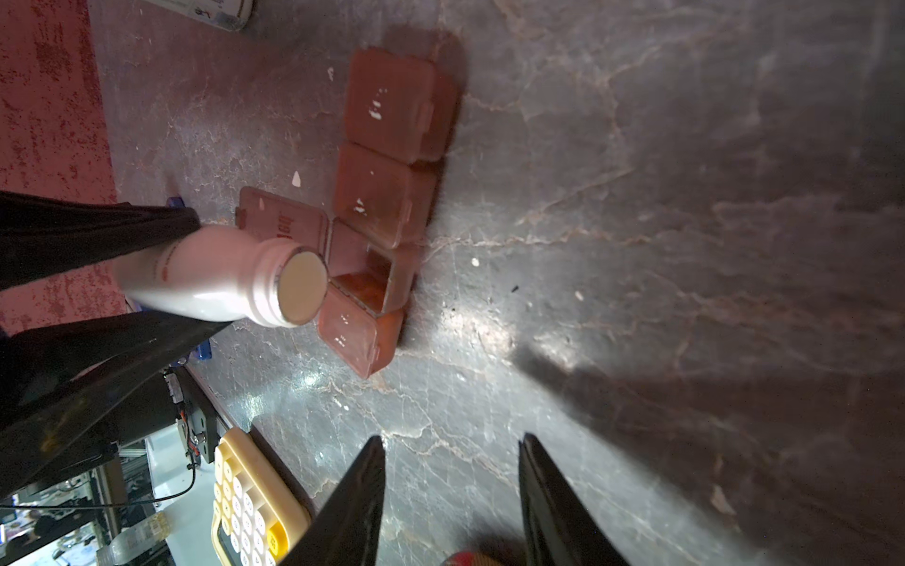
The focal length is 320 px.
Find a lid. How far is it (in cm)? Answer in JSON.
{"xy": [262, 217], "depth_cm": 13.3}
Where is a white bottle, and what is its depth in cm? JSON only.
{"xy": [215, 276], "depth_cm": 10.5}
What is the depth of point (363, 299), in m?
0.133
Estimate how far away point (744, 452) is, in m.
0.081
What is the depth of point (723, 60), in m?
0.072
